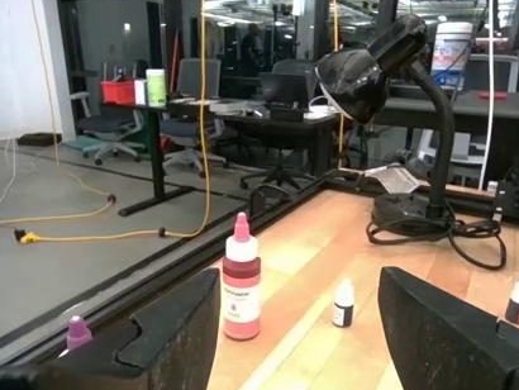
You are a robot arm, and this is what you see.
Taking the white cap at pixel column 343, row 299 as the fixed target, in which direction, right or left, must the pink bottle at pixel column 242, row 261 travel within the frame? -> Right.
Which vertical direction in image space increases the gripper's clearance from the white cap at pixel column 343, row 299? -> Up.
